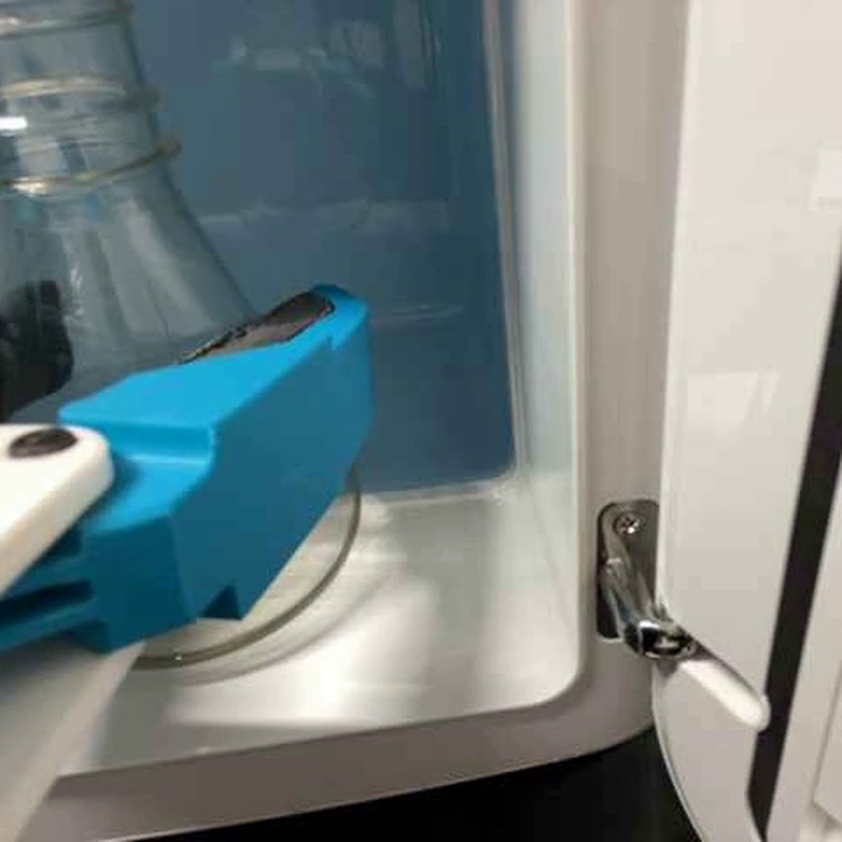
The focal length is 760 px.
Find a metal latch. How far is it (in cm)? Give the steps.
Position in the image: (630, 618)
Edges: (610, 506), (654, 658)
Size in pixels = √((654 - 610)² + (658 - 506)²) = 158 px
Real size ≈ 2.9 cm
Distance from the camera = focal length × real size / size in pixels = 760 × 2.9 / 158 = 13.9 cm
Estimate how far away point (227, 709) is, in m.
0.17
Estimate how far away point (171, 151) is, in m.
0.16
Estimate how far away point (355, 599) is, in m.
0.20
